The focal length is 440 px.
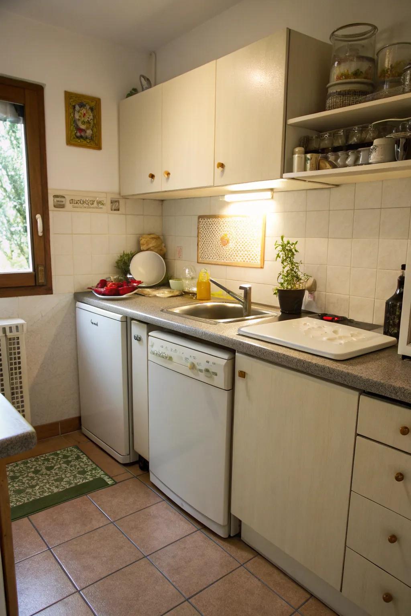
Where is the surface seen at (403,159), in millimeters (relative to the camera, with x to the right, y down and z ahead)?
(688, -514, 1512)

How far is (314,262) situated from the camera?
7.06 feet

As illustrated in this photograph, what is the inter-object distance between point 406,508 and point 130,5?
2.63 metres

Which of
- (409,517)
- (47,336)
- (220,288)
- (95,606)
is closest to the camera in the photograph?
(409,517)

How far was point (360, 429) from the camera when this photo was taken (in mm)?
1316

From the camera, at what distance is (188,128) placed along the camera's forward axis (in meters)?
2.32

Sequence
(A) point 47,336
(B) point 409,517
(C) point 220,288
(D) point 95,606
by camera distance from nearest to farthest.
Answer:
(B) point 409,517, (D) point 95,606, (C) point 220,288, (A) point 47,336

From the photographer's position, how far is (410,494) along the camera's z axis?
1.22 meters

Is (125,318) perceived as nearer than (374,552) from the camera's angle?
No

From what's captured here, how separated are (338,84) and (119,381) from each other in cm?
177

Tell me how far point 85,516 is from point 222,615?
0.83m

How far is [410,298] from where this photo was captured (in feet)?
4.43

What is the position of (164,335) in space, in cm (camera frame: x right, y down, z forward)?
(-19, 13, 204)

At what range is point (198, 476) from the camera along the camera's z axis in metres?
1.93

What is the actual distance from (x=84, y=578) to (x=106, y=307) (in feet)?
4.29

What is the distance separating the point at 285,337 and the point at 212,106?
1259 millimetres

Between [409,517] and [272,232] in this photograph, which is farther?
[272,232]

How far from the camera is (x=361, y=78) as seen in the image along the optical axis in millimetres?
1699

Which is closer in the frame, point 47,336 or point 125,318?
point 125,318

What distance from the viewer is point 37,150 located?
8.55 ft

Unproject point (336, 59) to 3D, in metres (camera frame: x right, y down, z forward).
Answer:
(0.53, -1.01, 1.77)

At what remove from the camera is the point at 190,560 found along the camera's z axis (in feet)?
5.79

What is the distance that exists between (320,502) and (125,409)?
1.26 metres
